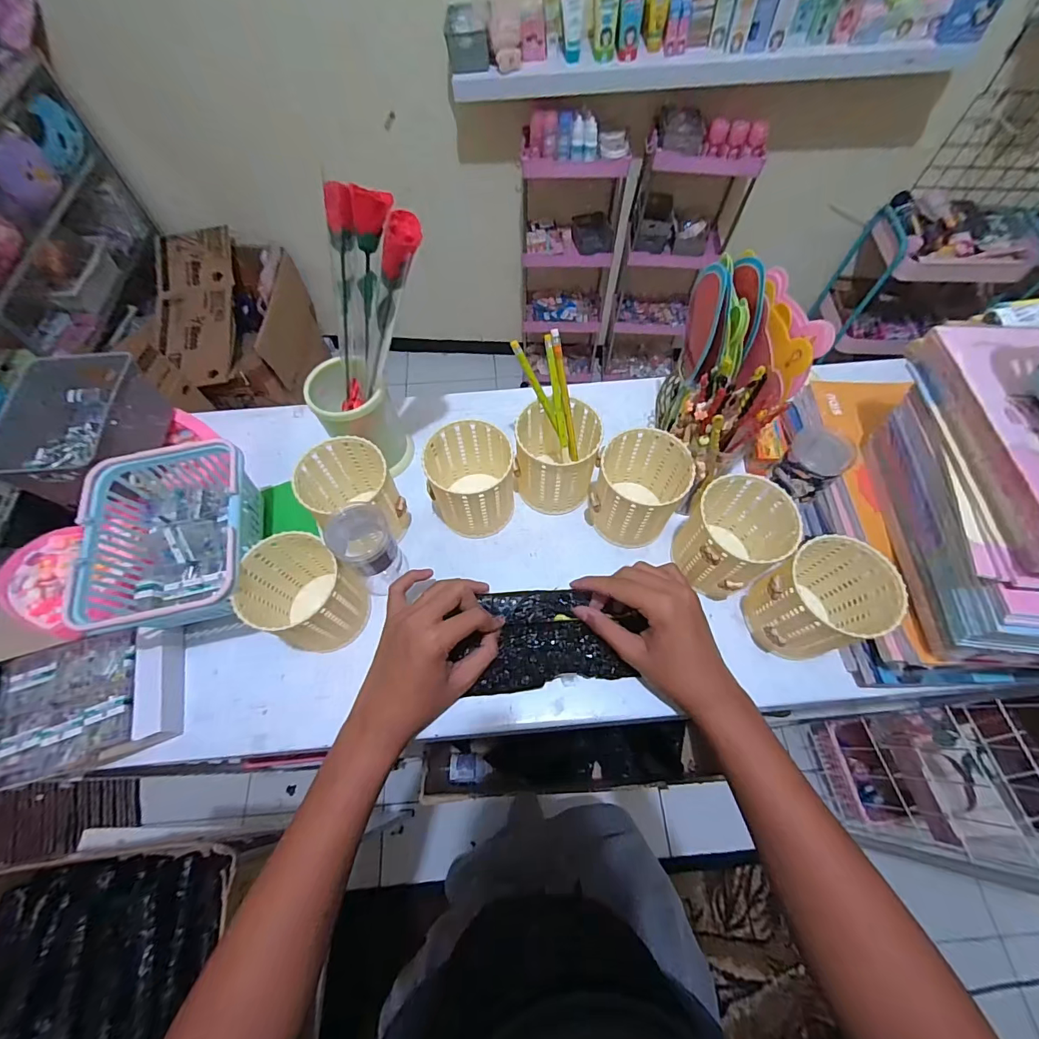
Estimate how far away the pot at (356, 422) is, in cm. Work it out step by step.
Edges: (305, 380), (413, 454)
Actual size ≈ 14.0 cm
Size in the image = √((413 − 305)² + (454 − 380)²) = 131 px
Focal length ≈ 460 px
Depth = focal length × actual size ÷ size in the image = 460 × 14.0 ÷ 131 = 49.2 cm
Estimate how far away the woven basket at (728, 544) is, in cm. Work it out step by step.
Edges: (682, 574), (785, 492)
Actual size ≈ 12.6 cm
Size in the image = √((785 − 682)² + (574 − 492)²) = 132 px
Depth = focal length × actual size ÷ size in the image = 460 × 12.6 ÷ 132 = 43.9 cm
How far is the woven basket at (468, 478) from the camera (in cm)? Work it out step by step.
Edges: (468, 419), (468, 538)
Actual size ≈ 12.4 cm
Size in the image = 538 − 419 = 119 px
Depth = focal length × actual size ÷ size in the image = 460 × 12.4 ÷ 119 = 47.9 cm
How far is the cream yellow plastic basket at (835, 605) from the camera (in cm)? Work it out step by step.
Edges: (744, 621), (900, 573)
Actual size ≈ 14.4 cm
Size in the image = √((900 − 744)² + (621 − 573)²) = 163 px
Depth = focal length × actual size ÷ size in the image = 460 × 14.4 ÷ 163 = 40.6 cm
